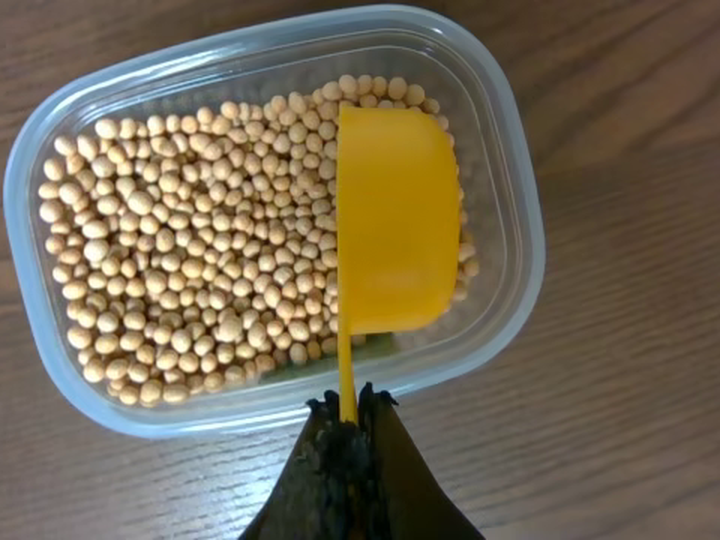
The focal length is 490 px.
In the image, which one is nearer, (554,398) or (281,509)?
(281,509)

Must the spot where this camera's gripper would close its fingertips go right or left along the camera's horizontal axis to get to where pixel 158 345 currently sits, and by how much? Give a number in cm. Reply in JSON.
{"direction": "left", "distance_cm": 6.1}

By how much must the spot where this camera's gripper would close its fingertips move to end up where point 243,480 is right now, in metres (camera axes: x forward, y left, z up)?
(0.127, 0.049, -0.063)

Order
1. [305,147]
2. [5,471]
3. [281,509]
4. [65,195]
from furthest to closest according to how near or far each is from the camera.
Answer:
[5,471], [305,147], [65,195], [281,509]

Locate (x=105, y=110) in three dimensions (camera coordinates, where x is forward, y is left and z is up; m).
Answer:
(0.147, 0.079, 0.050)

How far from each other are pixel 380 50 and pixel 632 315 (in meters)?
0.16

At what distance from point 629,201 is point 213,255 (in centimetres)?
18.2

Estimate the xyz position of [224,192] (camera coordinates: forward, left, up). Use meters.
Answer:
(0.163, 0.046, 0.026)

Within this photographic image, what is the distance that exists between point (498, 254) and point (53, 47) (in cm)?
21.4

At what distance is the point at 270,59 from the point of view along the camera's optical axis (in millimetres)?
153

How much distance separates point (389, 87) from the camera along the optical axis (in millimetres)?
171

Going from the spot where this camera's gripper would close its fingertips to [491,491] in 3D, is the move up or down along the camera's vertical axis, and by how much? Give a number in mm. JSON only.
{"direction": "down", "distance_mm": 67}

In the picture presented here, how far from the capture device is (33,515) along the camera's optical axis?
0.720 ft

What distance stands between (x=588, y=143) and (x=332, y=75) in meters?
0.12

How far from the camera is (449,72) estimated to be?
0.513 feet

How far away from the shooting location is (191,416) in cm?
15.0

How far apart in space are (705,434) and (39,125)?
292 mm

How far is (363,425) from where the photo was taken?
8.6cm

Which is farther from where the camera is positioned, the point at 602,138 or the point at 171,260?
the point at 602,138

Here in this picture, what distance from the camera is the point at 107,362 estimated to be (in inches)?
5.87

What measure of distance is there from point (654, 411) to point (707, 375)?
2.9 centimetres

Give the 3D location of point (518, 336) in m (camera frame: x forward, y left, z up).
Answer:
(0.222, -0.071, -0.030)

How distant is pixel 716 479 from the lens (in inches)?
8.93

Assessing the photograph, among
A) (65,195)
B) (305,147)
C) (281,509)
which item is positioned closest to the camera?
(281,509)

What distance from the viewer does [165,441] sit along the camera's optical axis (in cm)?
22.0

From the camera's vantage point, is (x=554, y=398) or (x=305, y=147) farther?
(x=554, y=398)

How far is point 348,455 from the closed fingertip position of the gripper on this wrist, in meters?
0.02
